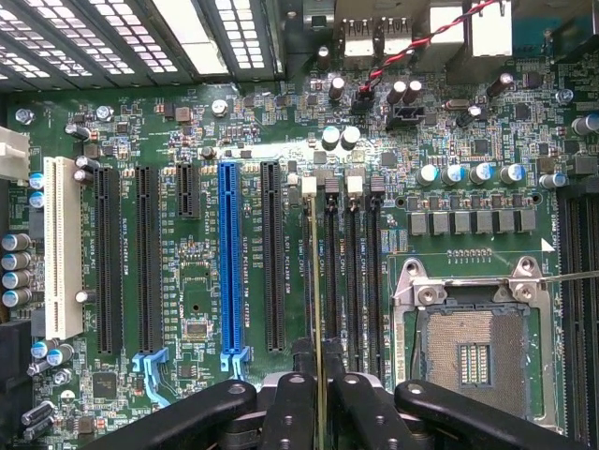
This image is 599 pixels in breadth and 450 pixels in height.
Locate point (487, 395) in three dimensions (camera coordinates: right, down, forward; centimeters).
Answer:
(9.1, 8.0, 17.6)

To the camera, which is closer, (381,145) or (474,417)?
(474,417)

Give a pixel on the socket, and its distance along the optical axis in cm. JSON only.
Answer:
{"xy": [472, 351], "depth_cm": 17.7}

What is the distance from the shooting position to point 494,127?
0.182m

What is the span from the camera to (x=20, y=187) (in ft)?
0.613

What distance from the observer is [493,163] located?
18.1 centimetres

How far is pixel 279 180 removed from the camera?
17.7 cm

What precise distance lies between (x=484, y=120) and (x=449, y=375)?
126mm

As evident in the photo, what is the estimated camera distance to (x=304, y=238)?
0.595 ft

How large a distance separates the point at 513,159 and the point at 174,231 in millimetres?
172

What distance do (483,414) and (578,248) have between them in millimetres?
136

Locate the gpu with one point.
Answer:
(317,281)

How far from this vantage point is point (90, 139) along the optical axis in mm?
186

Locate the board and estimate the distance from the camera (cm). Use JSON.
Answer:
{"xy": [201, 271], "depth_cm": 18.3}

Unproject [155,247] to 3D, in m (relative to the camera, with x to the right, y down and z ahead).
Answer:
(-0.071, 0.009, 0.182)

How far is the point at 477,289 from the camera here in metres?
0.178

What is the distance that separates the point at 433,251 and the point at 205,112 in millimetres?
133

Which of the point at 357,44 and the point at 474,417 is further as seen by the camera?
the point at 357,44

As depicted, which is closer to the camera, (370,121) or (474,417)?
(474,417)

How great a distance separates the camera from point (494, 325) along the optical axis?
6.95 inches
